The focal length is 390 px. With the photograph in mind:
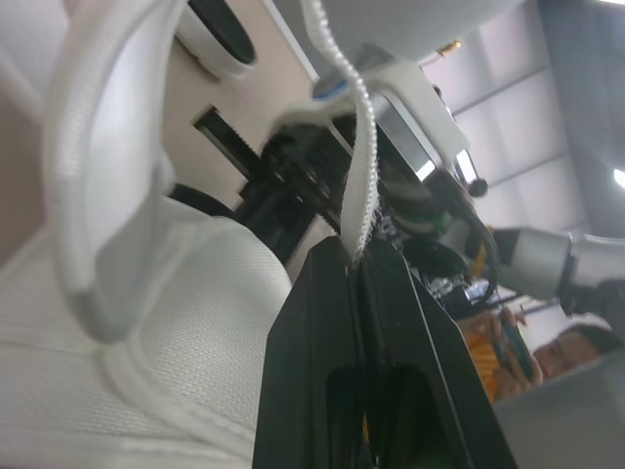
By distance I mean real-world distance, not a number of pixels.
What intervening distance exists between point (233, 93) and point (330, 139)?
0.219 m

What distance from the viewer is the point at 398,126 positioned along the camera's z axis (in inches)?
5.66

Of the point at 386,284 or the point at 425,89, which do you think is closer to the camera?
the point at 386,284

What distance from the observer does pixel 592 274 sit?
0.323 meters

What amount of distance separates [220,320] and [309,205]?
92mm

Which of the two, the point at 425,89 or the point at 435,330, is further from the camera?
the point at 425,89

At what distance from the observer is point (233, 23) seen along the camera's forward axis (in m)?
0.348

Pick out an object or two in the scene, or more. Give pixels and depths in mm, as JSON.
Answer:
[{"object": "white strap", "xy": [360, 186], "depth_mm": 83}]

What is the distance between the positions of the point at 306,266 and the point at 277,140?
0.135 m

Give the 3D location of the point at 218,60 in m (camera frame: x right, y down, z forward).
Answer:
(-0.080, -0.141, 0.318)

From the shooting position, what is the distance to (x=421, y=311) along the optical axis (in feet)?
0.211

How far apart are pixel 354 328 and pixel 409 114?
105mm

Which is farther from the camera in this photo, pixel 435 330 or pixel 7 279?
pixel 7 279

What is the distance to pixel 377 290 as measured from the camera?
0.221ft

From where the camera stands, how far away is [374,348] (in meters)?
0.060

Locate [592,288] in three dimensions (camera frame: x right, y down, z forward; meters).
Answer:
(0.235, 0.050, 0.321)

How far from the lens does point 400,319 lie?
6.2cm

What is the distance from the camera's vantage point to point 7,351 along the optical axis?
0.293ft
